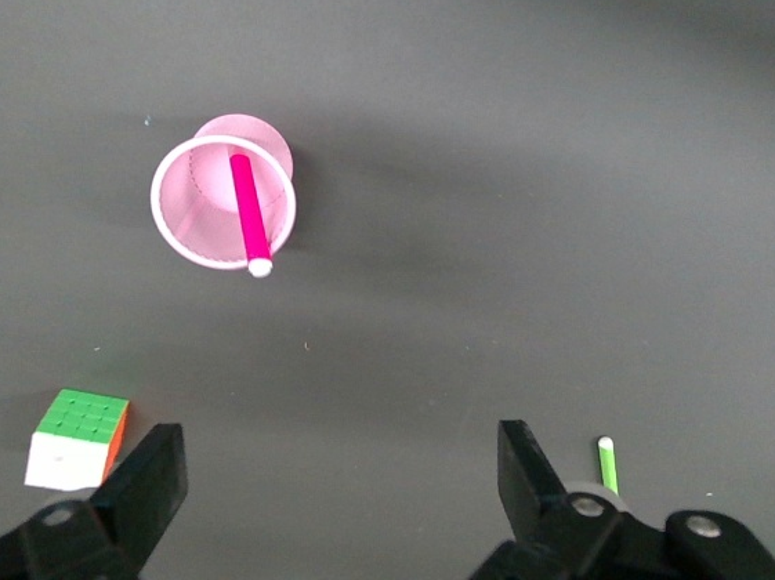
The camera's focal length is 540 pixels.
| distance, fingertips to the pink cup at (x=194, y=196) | 28.9 cm. |
